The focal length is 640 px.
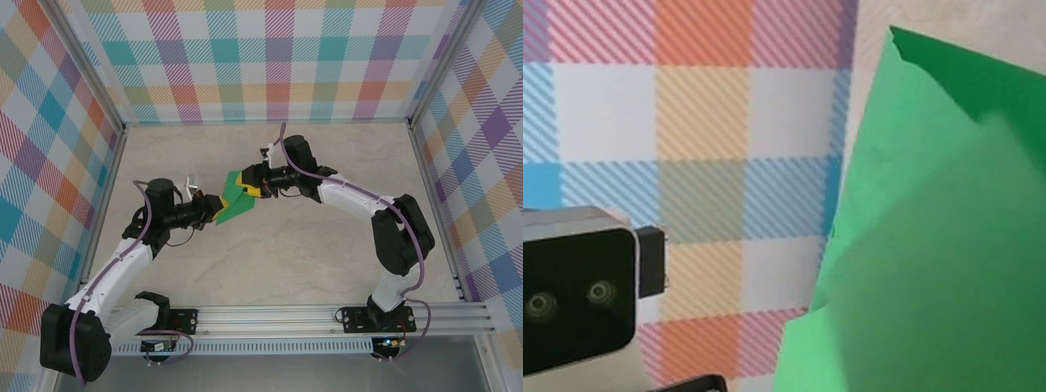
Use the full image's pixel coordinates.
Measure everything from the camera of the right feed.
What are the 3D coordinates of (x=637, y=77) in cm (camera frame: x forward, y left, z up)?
(58.5, 13.1, 10.4)

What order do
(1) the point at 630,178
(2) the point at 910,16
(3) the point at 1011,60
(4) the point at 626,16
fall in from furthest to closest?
(1) the point at 630,178, (4) the point at 626,16, (2) the point at 910,16, (3) the point at 1011,60

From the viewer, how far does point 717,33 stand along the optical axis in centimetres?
59.5

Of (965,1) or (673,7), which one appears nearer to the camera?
(965,1)

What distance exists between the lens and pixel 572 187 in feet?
1.952

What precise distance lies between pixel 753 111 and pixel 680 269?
17.6 centimetres

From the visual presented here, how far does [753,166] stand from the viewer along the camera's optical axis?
64.4 cm

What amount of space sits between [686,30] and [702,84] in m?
0.048

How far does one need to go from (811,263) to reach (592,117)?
0.274 m

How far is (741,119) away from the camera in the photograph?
625 millimetres

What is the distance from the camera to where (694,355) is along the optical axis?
691 mm

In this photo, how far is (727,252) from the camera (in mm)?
664

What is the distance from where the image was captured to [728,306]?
0.685 meters

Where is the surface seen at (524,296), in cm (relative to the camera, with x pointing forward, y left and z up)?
(17.6, 7.2, -2.8)

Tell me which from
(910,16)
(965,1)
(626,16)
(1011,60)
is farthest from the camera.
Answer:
(626,16)

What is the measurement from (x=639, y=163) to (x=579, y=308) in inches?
16.97

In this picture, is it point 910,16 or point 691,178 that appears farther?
point 691,178

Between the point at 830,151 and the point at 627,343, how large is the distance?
0.482 m

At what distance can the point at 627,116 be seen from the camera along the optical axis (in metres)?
0.592

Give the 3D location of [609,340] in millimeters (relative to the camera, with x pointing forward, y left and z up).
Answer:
(197, 55, -46)

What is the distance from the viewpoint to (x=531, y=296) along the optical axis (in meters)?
0.177

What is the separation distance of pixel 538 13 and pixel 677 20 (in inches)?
4.53

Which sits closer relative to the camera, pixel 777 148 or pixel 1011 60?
pixel 1011 60
